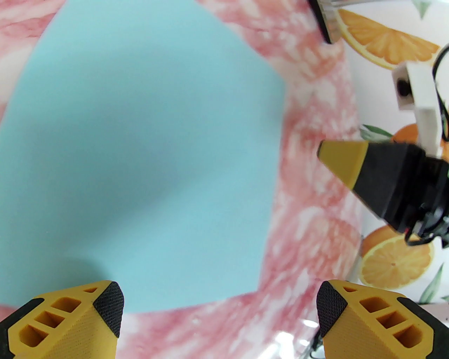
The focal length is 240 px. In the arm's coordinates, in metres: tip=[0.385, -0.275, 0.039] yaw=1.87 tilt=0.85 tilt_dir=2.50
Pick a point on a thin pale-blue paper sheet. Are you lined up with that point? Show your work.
Thin pale-blue paper sheet: at (141, 126)
Going straight down, the gripper lands at: (156, 265)
Offset right in the image ~ -0.009 m
Offset up in the image ~ 0.072 m
Image right, in the arm's axes = (cos(yaw), sin(yaw)) = (cos(1.87), sin(1.87)) = (-0.295, 0.956)
Image up, in the arm's axes = (-sin(yaw), cos(yaw)) = (-0.956, -0.295)
Move = offset right * image right + offset up * image up = -0.009 * (-0.295, 0.956) + 0.072 * (-0.956, -0.295) = (-0.066, -0.030) m
New position = tip + move = (0.385, -0.275) + (-0.066, -0.030) = (0.319, -0.305) m
Length of the move = sqrt((-0.066)**2 + (-0.030)**2) = 0.072 m
Lined up (within 0.02 m)? 0.072 >= 0.02, so no
